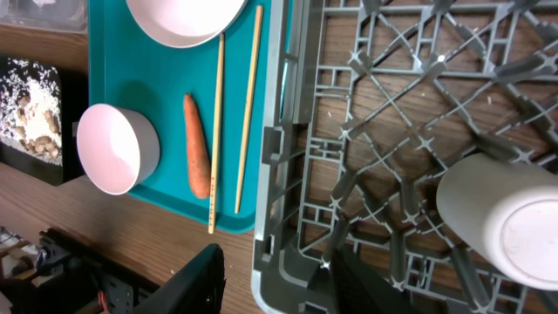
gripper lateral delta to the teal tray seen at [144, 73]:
18.1 cm left.
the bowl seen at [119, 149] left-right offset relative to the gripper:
23.3 cm left.
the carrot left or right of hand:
Left.
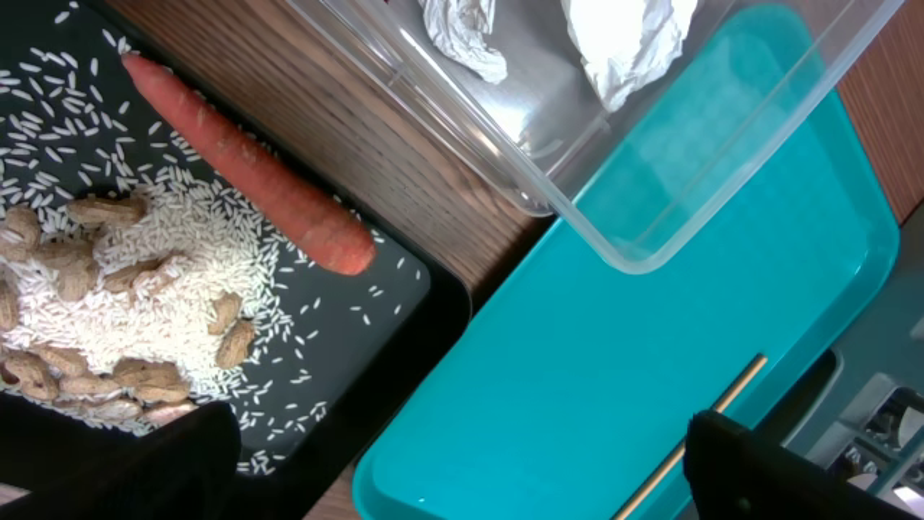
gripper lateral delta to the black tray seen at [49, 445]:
20.0 cm left.
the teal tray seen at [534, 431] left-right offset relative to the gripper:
5.2 cm right.
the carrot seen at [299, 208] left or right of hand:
Left.
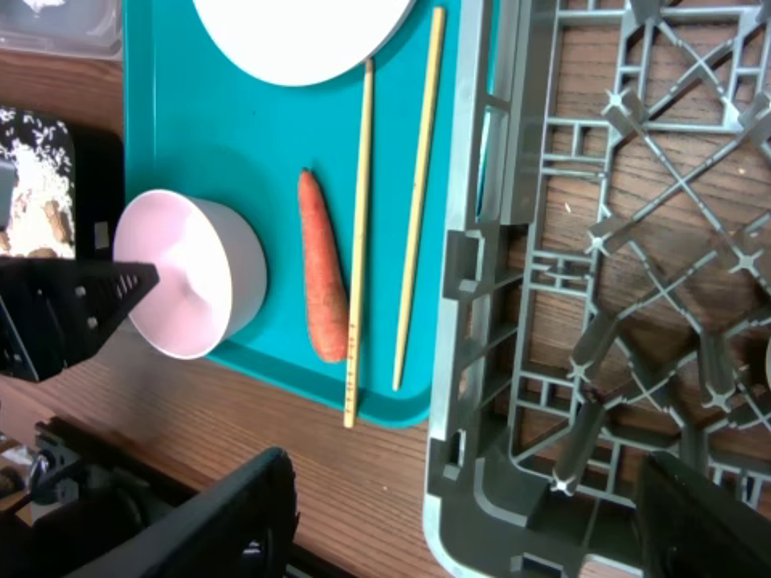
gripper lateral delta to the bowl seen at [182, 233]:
21.9 cm left.
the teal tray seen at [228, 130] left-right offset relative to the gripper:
17.5 cm left.
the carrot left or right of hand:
Left.
